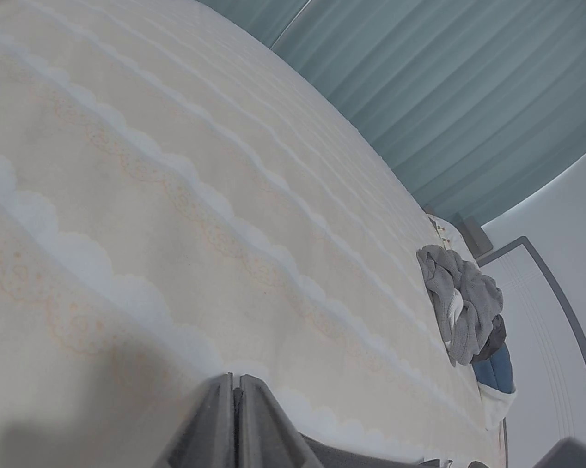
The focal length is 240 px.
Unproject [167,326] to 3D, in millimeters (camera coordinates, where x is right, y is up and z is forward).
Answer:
(-45, -34, 77)

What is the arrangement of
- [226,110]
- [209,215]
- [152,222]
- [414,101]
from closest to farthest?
[152,222]
[209,215]
[226,110]
[414,101]

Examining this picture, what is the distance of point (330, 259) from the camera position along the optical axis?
0.632 ft

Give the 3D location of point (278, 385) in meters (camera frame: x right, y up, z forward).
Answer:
(-0.004, -0.069, 0.098)

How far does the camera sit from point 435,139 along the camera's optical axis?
4.282ft

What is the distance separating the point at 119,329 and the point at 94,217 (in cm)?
4.7

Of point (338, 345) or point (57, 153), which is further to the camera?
point (338, 345)

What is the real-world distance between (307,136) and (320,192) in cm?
13.3

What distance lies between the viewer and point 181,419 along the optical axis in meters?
0.06

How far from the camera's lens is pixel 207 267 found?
0.342 feet

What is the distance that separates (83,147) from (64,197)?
0.113ft

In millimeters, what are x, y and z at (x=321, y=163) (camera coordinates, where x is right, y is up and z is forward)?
(39, 93, 318)

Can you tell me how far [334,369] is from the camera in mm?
131

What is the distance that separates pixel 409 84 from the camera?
117.2 cm

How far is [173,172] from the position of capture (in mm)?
120

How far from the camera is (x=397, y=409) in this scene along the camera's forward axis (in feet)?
0.53

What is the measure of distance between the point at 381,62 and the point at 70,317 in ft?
5.05

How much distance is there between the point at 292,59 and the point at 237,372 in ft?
4.96

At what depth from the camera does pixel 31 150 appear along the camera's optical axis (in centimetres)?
6.4

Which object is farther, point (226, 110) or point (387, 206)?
point (387, 206)

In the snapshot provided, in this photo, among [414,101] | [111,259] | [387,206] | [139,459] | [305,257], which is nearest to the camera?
[139,459]

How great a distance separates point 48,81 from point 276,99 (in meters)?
0.32

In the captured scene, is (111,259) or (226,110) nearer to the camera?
(111,259)
